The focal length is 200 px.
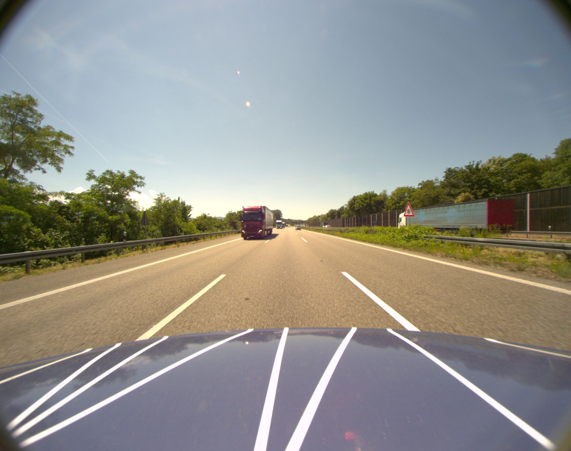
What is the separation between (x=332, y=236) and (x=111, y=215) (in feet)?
72.5

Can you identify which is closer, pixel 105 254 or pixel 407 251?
pixel 407 251

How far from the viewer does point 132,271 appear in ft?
25.9

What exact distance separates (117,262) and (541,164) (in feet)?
227

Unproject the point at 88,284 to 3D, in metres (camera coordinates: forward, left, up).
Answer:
(6.25, 6.19, -1.76)

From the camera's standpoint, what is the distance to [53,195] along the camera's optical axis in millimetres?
15501

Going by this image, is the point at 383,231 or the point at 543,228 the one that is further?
the point at 543,228

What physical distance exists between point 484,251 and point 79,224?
912 inches

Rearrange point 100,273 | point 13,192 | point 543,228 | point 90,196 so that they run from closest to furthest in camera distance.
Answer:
point 100,273, point 13,192, point 90,196, point 543,228

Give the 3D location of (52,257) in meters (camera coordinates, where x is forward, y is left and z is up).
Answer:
(8.07, 9.40, -1.20)

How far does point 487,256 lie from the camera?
8.14 metres

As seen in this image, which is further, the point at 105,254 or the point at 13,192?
the point at 105,254

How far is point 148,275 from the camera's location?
7.09 meters

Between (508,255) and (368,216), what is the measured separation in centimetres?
6663

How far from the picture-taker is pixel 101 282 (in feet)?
20.9

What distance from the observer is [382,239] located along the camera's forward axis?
14.9 metres

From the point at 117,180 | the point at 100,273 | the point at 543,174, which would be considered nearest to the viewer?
the point at 100,273

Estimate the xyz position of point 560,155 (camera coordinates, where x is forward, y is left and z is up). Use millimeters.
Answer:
(32399, -44234, 11601)

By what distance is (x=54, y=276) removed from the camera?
24.6 ft

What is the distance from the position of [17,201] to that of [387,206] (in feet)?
232

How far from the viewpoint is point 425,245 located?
11.0 meters

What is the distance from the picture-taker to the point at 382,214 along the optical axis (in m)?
60.3

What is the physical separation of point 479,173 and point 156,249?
47959 millimetres
